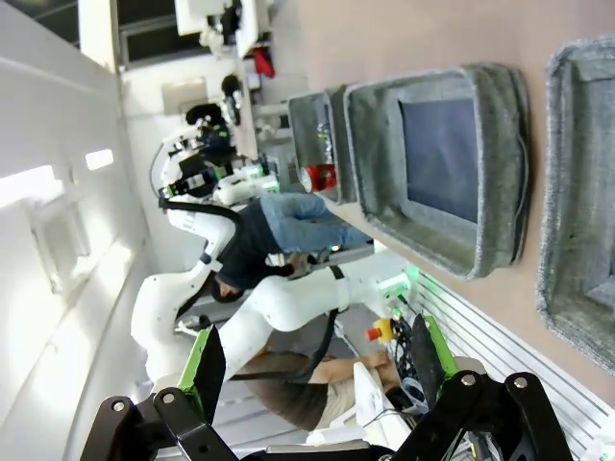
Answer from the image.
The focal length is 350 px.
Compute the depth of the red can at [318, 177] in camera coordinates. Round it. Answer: Around 0.7 m.
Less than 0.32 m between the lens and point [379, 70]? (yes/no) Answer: No.
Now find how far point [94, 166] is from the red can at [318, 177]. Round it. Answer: Around 4.0 m.
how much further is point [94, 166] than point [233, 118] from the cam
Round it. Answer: Around 1.1 m.
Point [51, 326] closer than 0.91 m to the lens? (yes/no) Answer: No.
